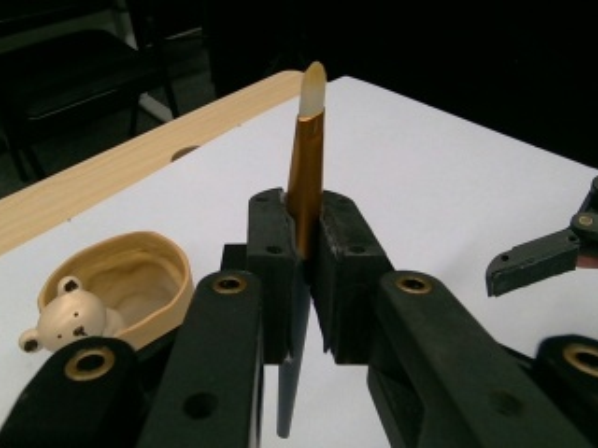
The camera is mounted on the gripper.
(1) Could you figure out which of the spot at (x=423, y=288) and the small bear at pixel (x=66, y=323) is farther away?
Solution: The small bear at pixel (x=66, y=323), it's more distant.
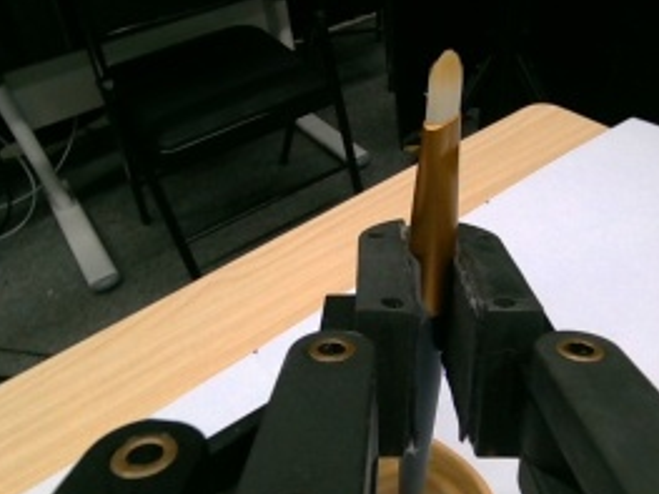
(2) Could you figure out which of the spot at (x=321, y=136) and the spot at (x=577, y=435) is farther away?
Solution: The spot at (x=321, y=136), it's more distant.
